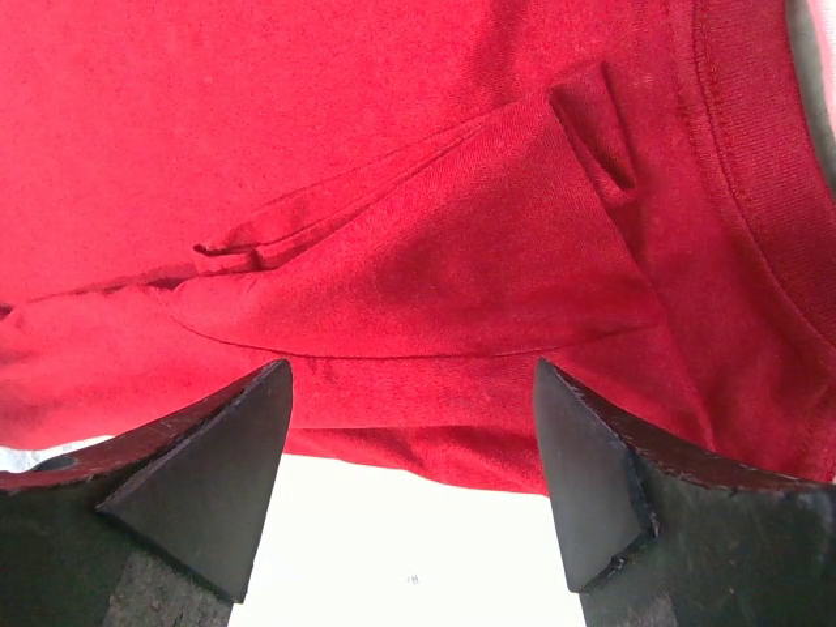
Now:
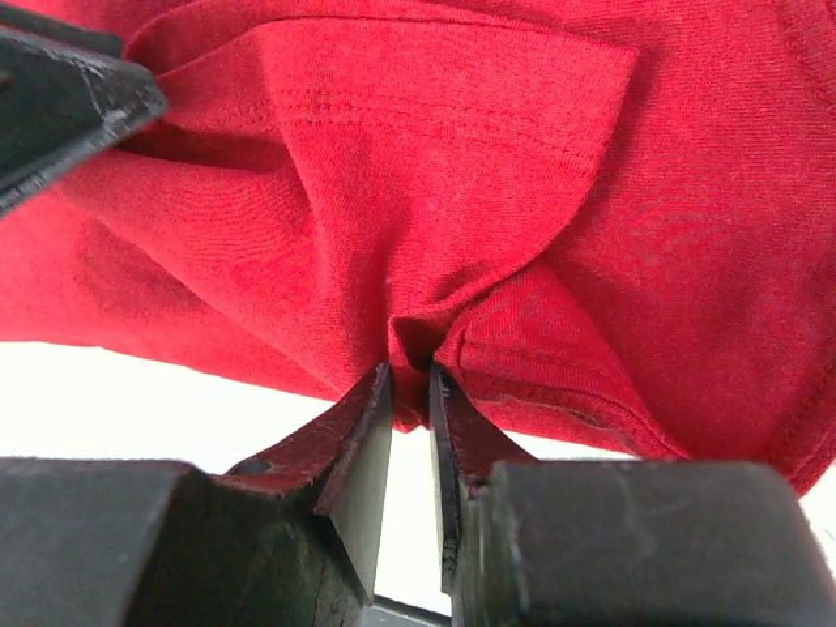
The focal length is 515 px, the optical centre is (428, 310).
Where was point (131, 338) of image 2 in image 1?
hidden
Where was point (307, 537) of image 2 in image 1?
on the gripper
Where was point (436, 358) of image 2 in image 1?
moved
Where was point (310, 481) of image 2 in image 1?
on the gripper
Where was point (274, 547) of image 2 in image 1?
on the gripper
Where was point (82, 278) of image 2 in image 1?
hidden
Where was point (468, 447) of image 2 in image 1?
on the gripper
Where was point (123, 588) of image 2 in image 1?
on the gripper
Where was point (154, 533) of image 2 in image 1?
on the gripper
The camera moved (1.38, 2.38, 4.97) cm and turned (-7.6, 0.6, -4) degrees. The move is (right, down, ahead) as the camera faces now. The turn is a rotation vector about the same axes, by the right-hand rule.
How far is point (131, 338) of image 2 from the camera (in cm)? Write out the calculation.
Match in image 1: hidden, so can't triangulate
Estimated depth ≈ 21.5 cm
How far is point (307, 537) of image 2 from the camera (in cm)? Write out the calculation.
Match in image 1: it moves with the camera, so can't triangulate
Estimated depth ≈ 5.2 cm
